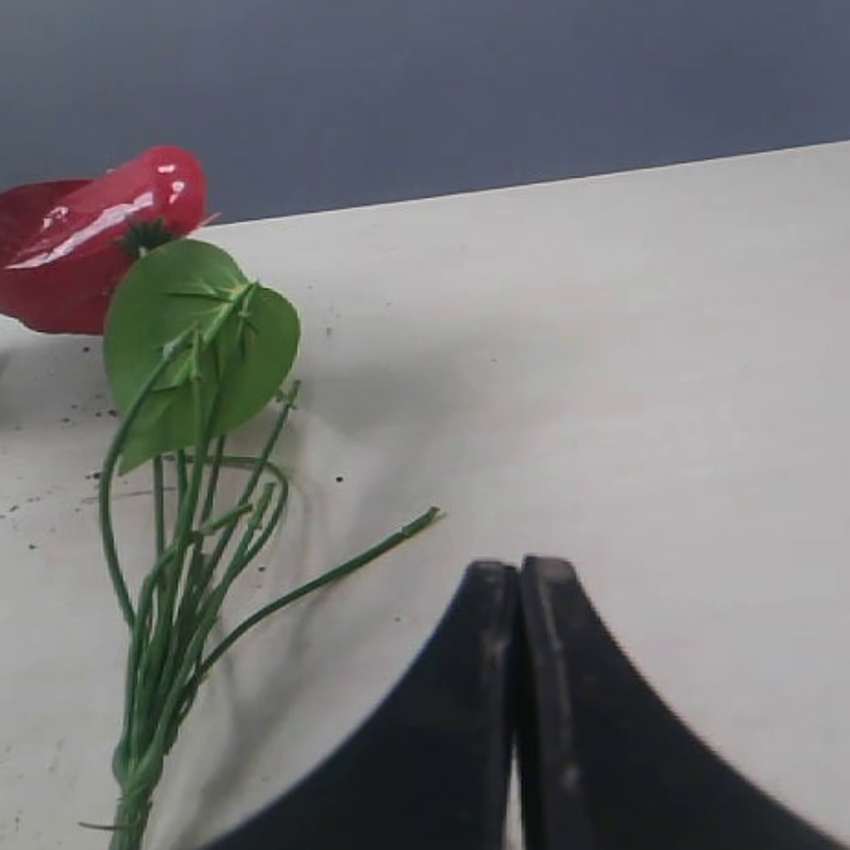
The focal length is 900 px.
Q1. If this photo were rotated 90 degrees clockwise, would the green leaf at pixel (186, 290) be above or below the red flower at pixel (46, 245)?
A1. below

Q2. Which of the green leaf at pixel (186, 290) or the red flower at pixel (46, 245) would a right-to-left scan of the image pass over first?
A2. the green leaf

